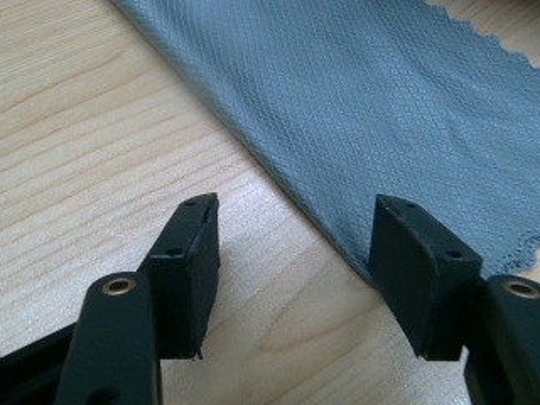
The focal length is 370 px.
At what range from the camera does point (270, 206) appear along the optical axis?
0.392 feet

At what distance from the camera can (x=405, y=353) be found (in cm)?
9.9

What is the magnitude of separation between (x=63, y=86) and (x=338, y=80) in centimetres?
10.9

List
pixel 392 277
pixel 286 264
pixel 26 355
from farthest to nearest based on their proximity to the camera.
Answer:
pixel 286 264, pixel 392 277, pixel 26 355

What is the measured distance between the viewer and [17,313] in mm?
100

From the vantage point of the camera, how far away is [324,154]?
12.7 cm

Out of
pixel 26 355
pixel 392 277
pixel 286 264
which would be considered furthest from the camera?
pixel 286 264

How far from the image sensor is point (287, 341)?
99mm

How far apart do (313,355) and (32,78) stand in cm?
14.7

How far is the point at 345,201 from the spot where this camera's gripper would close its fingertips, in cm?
2.0

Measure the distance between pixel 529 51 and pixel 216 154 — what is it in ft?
0.474

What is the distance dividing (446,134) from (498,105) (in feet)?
0.096

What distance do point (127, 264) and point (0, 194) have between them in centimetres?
5.2

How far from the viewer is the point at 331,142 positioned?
13.0 cm

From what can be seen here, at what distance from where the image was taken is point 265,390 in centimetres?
9.3

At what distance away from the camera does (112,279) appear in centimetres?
6.7

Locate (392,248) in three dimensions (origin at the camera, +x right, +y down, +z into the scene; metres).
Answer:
(0.027, 0.010, 0.083)

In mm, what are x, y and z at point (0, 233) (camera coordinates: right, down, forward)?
(-84, 10, 111)

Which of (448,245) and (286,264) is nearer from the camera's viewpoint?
(448,245)

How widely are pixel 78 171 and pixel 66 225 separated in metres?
0.020

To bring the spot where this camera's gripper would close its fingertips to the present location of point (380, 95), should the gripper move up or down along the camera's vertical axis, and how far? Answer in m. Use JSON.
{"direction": "up", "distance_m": 0.049}

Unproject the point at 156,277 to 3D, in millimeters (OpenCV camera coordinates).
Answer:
(-22, 14, 68)

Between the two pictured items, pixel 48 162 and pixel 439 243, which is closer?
pixel 439 243

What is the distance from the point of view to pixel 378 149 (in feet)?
0.425

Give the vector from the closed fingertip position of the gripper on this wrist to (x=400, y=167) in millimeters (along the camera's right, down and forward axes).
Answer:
(38, -19, 13)

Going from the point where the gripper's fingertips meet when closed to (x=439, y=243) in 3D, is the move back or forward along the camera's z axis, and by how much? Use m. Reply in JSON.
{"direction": "back", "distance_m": 0.043}

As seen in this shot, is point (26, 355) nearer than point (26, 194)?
Yes
